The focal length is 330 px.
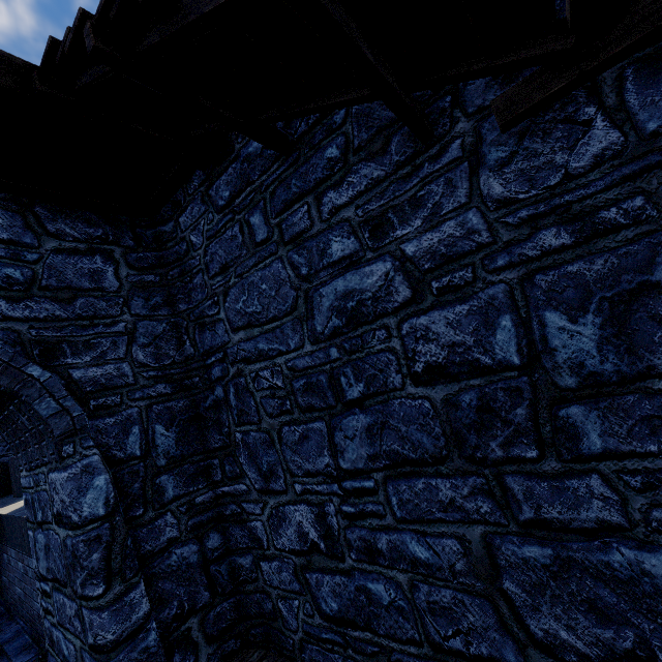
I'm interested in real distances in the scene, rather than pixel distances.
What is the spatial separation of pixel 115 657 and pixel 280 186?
4.83m

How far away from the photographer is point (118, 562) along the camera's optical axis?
10.9ft

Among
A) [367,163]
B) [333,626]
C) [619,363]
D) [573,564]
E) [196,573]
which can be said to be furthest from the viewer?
[196,573]

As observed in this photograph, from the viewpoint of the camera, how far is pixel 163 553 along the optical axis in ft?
12.7

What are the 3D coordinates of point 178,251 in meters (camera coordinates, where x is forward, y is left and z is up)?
(4.76, 2.19, 1.14)

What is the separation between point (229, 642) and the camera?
13.3 ft

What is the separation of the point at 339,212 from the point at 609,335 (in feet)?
7.33

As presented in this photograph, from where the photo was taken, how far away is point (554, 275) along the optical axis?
2125 mm

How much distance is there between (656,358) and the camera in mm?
1868

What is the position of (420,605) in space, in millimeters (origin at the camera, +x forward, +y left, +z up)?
(2840, -768, -2356)

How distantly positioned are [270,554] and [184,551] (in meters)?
1.05

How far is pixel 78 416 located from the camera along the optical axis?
355 cm

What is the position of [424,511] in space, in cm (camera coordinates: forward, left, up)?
(276, -78, -151)

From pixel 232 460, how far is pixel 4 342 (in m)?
2.74

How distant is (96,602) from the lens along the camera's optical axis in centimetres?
314

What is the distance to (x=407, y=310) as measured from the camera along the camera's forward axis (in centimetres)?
274

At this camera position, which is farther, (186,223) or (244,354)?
(186,223)

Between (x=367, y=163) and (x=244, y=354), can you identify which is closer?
(x=367, y=163)

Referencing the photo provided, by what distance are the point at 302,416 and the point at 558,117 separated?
10.4ft

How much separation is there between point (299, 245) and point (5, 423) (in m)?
4.23

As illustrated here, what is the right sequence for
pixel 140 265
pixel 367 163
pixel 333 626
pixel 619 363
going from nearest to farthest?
pixel 619 363, pixel 367 163, pixel 333 626, pixel 140 265

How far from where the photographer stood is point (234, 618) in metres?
4.15

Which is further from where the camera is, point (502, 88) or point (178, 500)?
point (178, 500)
